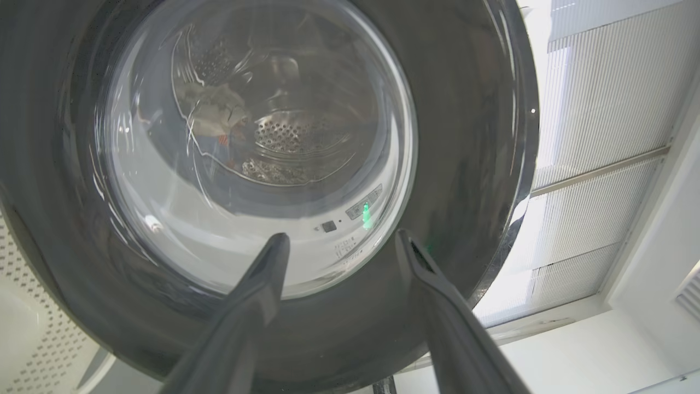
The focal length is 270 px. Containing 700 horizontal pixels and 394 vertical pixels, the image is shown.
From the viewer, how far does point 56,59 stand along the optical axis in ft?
0.700

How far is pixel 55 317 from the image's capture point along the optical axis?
36.2cm

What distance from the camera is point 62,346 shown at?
0.332m

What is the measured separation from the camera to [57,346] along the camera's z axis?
33.4 centimetres

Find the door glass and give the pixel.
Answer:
(246, 136)
